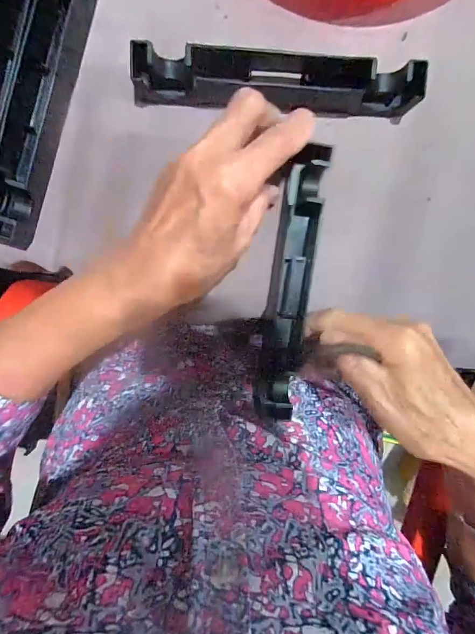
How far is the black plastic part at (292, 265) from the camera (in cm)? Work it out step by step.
Endpoints: (309, 144), (269, 416)
Actual span ≈ 21.2 cm
Span in the image = √((309 - 269)² + (416 - 144)²) = 275 px
Focal length ≈ 350 px
Distance = focal length · actual span / span in the image = 350 · 21.2 / 275 = 27.0 cm
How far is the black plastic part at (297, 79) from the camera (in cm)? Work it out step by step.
Endpoints: (131, 72), (426, 91)
Actual span ≈ 20.5 cm
Span in the image = √((426 - 131)² + (91 - 72)²) = 296 px
Distance = focal length · actual span / span in the image = 350 · 20.5 / 296 = 24.2 cm
